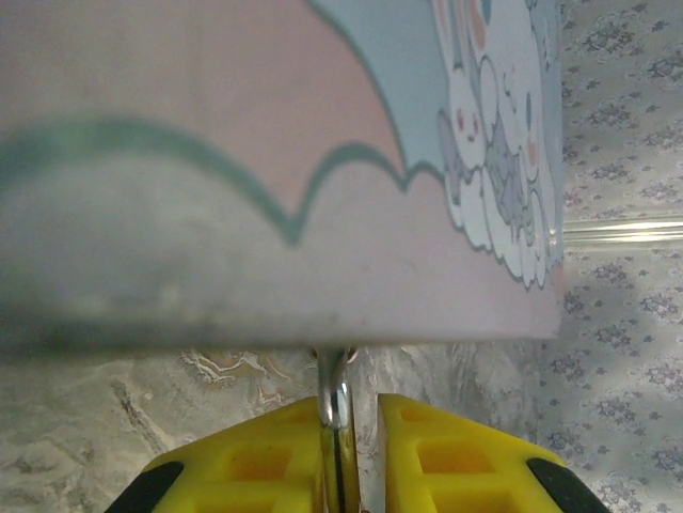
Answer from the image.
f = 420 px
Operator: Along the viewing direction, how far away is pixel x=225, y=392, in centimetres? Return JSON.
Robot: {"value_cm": 11.1}
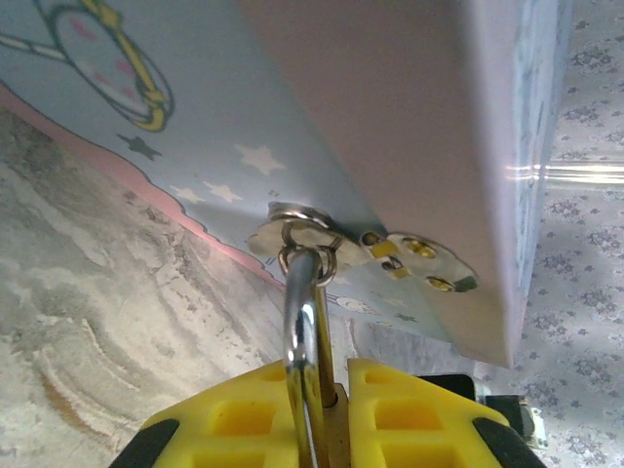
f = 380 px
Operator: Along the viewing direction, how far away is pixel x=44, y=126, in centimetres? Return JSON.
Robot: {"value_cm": 6.7}
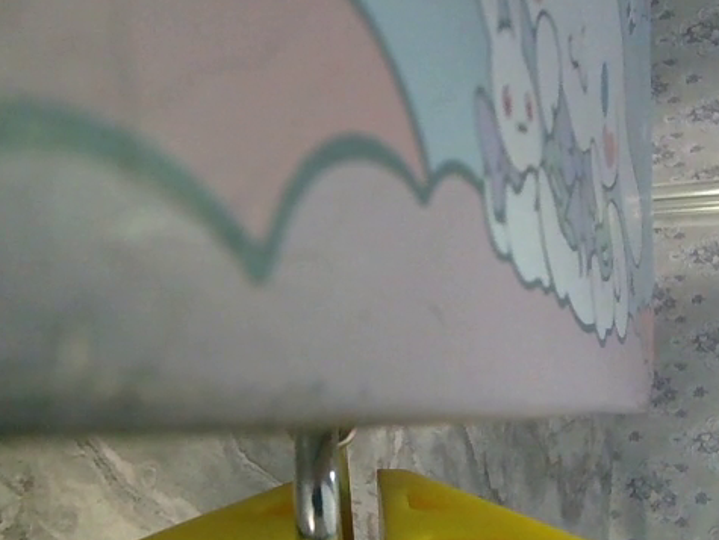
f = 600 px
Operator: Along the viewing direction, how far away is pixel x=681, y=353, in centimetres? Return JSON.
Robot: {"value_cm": 70.1}
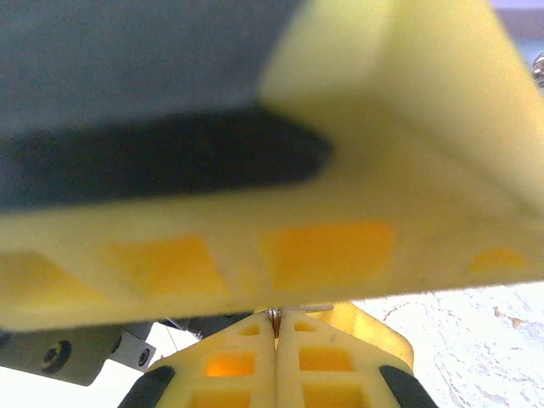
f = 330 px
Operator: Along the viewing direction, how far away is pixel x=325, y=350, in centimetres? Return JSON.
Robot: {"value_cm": 7.2}
